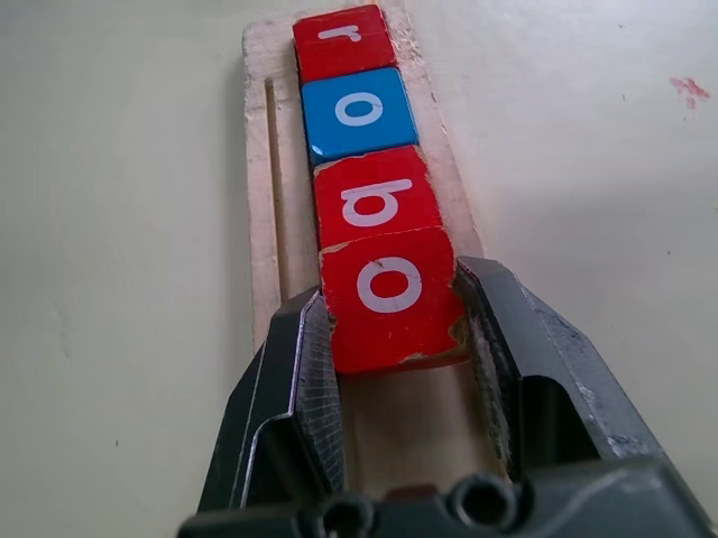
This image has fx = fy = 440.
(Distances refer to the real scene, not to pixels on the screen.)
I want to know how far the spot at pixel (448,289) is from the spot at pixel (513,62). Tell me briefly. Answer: Best guess: 4.3 in.
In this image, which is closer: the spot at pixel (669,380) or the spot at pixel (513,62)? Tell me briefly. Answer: Going with the spot at pixel (669,380).
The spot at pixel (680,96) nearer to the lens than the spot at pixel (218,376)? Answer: No
